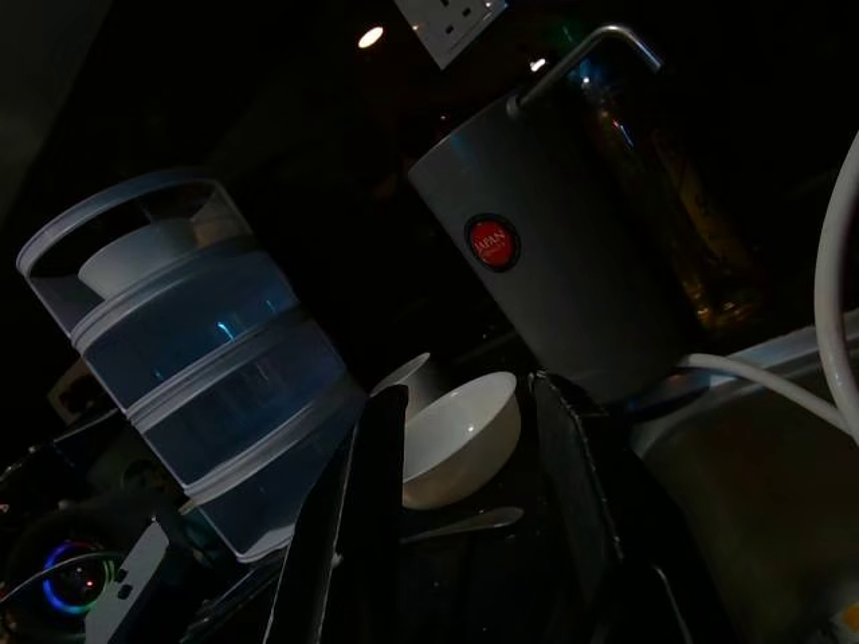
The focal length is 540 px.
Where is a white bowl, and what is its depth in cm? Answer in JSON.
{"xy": [156, 244], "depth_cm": 57.6}
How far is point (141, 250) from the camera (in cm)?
57.2
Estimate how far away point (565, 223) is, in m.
0.402
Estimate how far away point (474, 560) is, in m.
0.352
